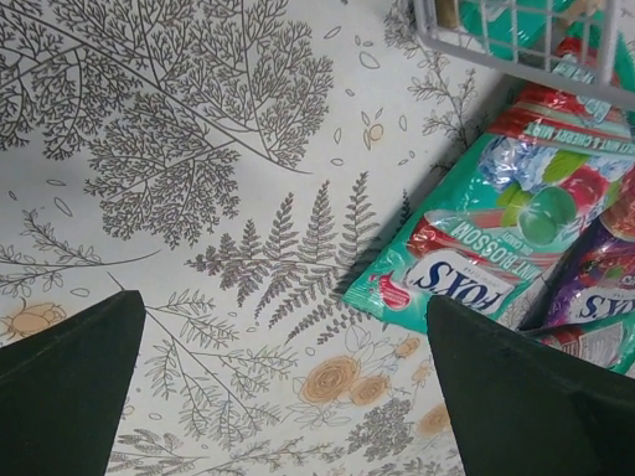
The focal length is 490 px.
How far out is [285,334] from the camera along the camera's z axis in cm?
25.8

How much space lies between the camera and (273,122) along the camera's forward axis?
0.190 meters

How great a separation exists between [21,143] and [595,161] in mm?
254

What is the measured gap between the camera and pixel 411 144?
0.751 ft

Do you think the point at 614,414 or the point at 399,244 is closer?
the point at 614,414

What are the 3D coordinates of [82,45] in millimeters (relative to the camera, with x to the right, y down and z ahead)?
(-72, -59, 145)

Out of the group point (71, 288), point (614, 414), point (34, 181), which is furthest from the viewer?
point (71, 288)

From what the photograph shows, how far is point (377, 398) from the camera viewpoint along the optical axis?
13.30 inches

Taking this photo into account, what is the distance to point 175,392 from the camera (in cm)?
24.3

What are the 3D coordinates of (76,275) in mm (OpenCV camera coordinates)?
(-94, 15, 184)

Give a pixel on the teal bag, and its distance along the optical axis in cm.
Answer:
[485,241], 25.7 cm

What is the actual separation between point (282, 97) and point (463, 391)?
0.123 meters

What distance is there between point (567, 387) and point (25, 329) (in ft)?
0.621

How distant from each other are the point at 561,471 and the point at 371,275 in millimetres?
173

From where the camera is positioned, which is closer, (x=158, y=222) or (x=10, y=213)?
(x=10, y=213)

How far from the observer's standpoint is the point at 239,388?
26.5 centimetres

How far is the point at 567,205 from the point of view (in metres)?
0.262

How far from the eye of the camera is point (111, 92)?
0.512 feet
